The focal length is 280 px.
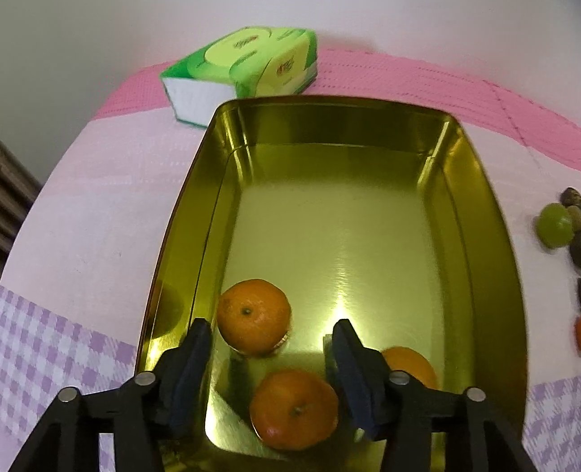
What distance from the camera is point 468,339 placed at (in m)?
0.135

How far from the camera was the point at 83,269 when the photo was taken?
6.85 inches

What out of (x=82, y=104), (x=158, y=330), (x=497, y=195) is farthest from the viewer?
(x=82, y=104)

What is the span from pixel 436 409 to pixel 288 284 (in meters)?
0.109

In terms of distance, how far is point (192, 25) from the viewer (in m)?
0.303

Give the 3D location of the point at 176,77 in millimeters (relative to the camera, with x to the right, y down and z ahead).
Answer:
(-97, -141, 200)

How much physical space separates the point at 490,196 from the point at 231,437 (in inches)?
7.77

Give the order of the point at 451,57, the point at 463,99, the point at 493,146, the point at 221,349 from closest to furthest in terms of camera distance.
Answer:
the point at 221,349 < the point at 493,146 < the point at 463,99 < the point at 451,57

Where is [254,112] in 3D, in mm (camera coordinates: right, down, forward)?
(-25, -91, 188)

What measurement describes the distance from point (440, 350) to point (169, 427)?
14.3 cm

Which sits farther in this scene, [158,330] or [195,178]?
[195,178]

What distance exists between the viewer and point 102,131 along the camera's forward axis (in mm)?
271

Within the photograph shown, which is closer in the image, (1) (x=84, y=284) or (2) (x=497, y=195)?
(1) (x=84, y=284)

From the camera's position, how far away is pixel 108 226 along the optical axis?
0.193 metres

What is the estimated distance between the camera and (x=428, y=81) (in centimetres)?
27.7

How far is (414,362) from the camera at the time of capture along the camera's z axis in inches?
4.27

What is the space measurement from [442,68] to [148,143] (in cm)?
39.3

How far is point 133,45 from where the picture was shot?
0.322 metres

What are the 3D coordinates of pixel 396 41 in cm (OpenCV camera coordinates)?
(15.1, -27.1, 29.3)

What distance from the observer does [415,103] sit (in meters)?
0.252

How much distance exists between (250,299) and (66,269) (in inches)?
6.86

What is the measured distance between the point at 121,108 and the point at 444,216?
0.389 meters

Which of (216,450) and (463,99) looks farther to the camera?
(463,99)
